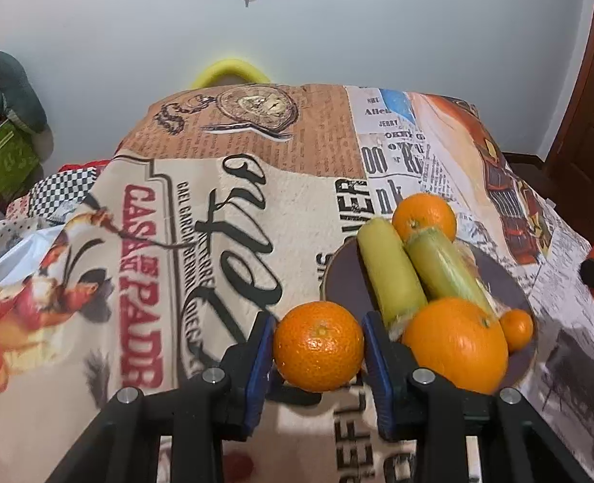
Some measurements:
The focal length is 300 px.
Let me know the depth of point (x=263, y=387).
I'd say 8.3 cm.
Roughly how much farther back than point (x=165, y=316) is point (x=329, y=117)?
Around 21.5 cm, I think.
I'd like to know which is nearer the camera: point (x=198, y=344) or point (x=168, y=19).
Point (x=198, y=344) is the nearer one.
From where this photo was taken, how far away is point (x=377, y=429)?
That's 15.7 cm.
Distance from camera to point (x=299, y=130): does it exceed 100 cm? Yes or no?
No
